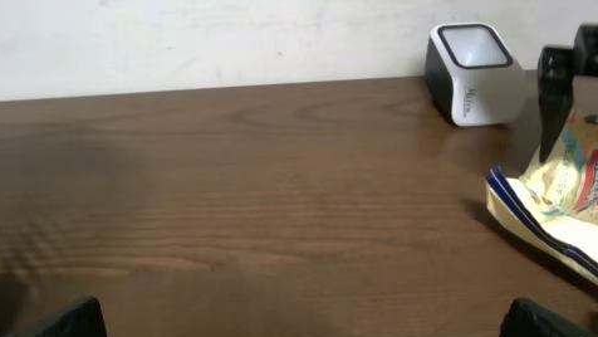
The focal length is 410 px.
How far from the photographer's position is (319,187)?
39.1cm

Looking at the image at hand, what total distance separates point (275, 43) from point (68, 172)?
0.308 m

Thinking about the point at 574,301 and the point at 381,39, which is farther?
the point at 381,39

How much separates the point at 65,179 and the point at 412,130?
1.245 feet

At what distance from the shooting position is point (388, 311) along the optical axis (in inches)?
10.83

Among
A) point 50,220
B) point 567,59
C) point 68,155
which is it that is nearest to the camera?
point 567,59

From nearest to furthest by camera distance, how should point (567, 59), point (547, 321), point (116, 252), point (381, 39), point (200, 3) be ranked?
point (547, 321)
point (567, 59)
point (116, 252)
point (200, 3)
point (381, 39)

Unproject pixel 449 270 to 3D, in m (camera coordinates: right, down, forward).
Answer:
(0.112, 0.077, 0.303)

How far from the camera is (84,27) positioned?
0.529 meters

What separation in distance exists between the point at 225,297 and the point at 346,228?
116mm

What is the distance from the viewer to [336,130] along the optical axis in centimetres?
48.3

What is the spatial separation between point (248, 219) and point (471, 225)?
191 millimetres

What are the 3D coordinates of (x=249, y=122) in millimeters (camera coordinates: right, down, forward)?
(-61, -56, 503)

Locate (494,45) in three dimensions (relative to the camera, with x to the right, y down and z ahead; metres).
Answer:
(0.232, -0.145, 0.485)

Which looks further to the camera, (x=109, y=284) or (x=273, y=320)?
(x=109, y=284)

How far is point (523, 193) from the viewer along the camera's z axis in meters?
0.320

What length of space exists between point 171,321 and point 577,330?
25.2cm

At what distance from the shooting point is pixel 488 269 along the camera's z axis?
303 millimetres

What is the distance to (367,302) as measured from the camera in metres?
0.281

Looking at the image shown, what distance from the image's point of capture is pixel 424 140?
45.9 cm

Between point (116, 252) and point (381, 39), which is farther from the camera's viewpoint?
point (381, 39)

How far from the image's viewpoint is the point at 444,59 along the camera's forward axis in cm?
46.9

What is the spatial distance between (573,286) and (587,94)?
0.368m
